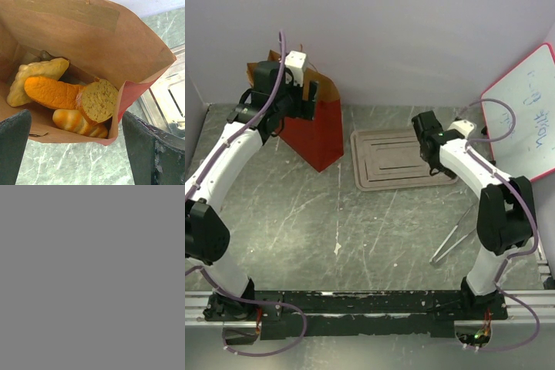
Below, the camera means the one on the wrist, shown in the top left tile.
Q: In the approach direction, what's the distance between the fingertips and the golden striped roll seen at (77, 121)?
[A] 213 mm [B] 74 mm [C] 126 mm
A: [B] 74 mm
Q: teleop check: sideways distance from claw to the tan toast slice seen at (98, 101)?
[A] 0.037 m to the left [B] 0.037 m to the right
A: [B] 0.037 m to the right
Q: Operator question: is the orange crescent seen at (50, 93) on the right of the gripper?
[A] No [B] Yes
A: [A] No
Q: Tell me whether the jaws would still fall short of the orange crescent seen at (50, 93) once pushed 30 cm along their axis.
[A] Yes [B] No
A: [B] No
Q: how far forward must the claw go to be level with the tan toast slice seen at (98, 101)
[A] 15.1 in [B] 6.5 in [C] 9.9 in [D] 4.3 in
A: [D] 4.3 in
